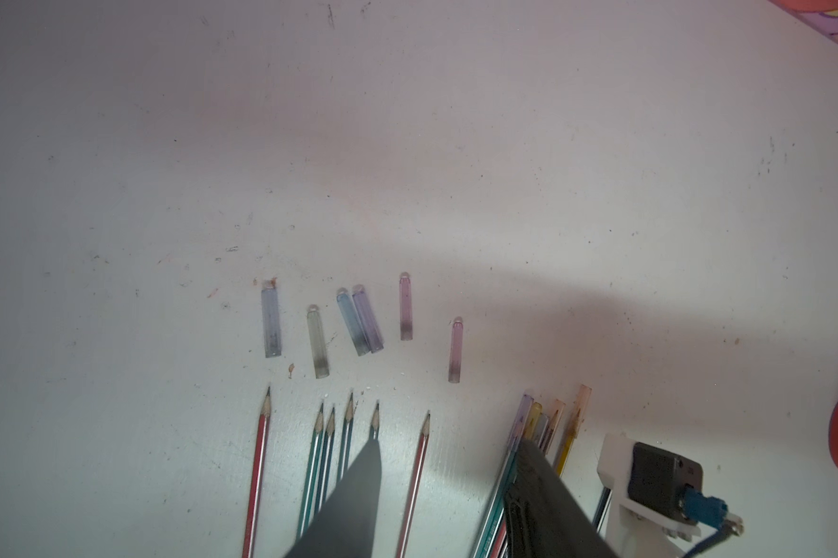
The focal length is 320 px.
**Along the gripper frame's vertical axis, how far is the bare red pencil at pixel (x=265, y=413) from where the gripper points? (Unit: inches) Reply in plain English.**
It's 3.9 inches down.

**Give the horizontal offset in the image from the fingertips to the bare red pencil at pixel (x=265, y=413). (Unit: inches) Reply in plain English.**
5.3 inches left, more or less.

